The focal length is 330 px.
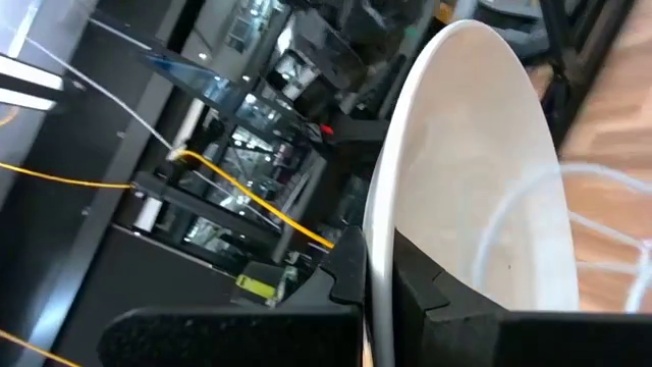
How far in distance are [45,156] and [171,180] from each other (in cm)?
344.7

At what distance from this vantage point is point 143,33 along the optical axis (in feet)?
10.68

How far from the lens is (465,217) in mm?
168

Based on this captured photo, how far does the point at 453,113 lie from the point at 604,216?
326 millimetres

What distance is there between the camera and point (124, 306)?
337.8 centimetres

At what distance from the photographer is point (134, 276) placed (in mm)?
3403

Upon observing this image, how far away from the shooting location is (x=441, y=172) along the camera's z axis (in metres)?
0.16

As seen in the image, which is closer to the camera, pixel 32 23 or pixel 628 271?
pixel 628 271

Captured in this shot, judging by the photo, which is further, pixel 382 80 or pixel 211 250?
pixel 211 250

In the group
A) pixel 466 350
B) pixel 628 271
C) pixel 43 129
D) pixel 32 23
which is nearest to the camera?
pixel 466 350

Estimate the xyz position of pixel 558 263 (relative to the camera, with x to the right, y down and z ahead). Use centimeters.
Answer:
(13.0, 4.4, 18.4)

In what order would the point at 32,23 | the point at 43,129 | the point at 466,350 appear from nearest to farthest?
the point at 466,350
the point at 32,23
the point at 43,129

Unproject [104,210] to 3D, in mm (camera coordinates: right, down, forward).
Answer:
(-2325, 255, 3384)

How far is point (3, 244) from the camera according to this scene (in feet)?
10.75

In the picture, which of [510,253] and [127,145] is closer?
[510,253]

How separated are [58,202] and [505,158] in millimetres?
4240

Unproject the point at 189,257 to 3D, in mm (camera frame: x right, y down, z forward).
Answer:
(-1466, 755, 3468)

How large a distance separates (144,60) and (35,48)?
303.6cm

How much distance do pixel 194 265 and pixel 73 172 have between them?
1.52 metres

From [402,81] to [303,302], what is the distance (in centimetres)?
82.7

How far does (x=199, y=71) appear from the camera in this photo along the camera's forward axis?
83.8 cm

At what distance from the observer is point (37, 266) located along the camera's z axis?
10.906 feet

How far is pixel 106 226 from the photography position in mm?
3388
